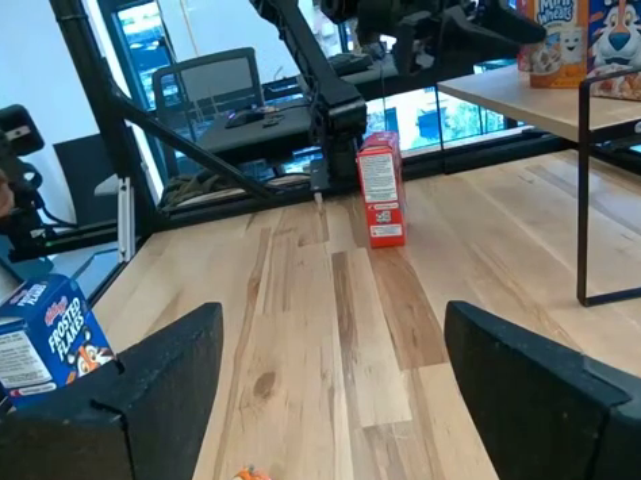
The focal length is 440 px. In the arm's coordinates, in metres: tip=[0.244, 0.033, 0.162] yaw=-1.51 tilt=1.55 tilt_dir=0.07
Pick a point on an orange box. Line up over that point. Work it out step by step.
Orange box: pixel (380, 180)
Spot straight below the gripper: below the picture
Gap right in the picture ≈ 0.067 m
Gap up in the picture ≈ 0.397 m
Picture right, in the arm's axes = (cos(yaw), sin(yaw)) = (cos(-1.51), sin(-1.51)) = (0.061, -0.998)
Picture up, in the arm's axes = (-sin(yaw), cos(yaw)) = (0.998, 0.061)
Move = gap right × picture right + gap up × picture up = 0.067 × (0.061, -0.998) + 0.397 × (0.998, 0.061) = (0.400, -0.043) m
Goal = tip + move = (0.244, 0.033) + (0.400, -0.043) = (0.644, -0.010) m
Length of the move = √(0.400² + (-0.043)²) = 0.402 m
Lined up before the move (within 0.02 m)? 0.402 ≥ 0.02, so no
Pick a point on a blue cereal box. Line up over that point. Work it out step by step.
Blue cereal box: pixel (41, 344)
Spot straight below the gripper: below the picture
Gap right in the picture ≈ -0.207 m
Gap up in the picture ≈ 0.156 m
Picture right, in the arm's axes = (cos(yaw), sin(yaw)) = (cos(-1.51), sin(-1.51)) = (0.061, -0.998)
Picture up, in the arm's axes = (-sin(yaw), cos(yaw)) = (0.998, 0.061)
Move = gap right × picture right + gap up × picture up = -0.207 × (0.061, -0.998) + 0.156 × (0.998, 0.061) = (0.143, 0.216) m
Goal = tip + move = (0.244, 0.033) + (0.143, 0.216) = (0.387, 0.249) m
Length of the move = √(0.143² + 0.216²) = 0.259 m
Lined up before the move (within 0.02 m)? 0.259 ≥ 0.02, so no
